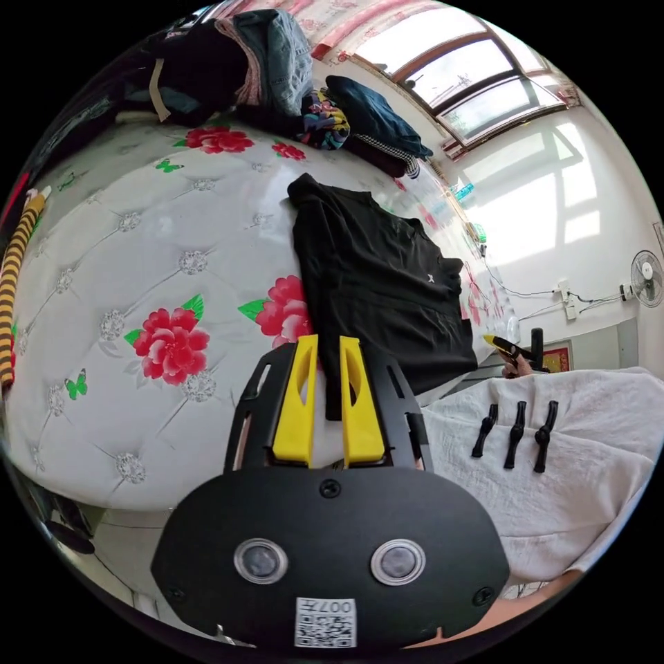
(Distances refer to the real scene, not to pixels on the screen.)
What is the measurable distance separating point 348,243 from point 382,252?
0.107m

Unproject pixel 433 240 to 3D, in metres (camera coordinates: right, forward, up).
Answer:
(0.355, 0.598, 0.352)

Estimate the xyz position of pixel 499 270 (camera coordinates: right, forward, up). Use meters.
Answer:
(1.497, 1.334, 0.614)

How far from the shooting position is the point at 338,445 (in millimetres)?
238

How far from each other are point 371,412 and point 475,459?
0.652 ft

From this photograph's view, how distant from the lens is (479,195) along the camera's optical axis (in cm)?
126.6

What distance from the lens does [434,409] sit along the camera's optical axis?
284 millimetres

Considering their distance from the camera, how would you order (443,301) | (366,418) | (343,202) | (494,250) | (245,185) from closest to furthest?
(366,418)
(245,185)
(343,202)
(443,301)
(494,250)

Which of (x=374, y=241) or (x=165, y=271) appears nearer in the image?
(x=165, y=271)

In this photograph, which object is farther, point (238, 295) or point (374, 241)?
point (374, 241)

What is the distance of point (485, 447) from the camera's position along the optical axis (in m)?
0.164

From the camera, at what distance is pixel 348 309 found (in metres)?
0.288

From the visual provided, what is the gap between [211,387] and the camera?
0.170m

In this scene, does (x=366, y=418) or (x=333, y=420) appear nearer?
(x=366, y=418)

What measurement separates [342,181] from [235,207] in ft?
0.960

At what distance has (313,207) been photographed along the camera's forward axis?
0.824ft

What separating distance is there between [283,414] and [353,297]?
0.812 feet

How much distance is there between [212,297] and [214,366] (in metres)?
0.076

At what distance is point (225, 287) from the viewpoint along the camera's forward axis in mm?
200

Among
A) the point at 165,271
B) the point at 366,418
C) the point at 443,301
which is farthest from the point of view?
the point at 443,301

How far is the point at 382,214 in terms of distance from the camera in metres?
0.407

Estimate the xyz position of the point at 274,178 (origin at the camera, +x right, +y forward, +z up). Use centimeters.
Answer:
(-10.8, 27.1, 28.7)

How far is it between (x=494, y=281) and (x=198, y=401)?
1.941 m
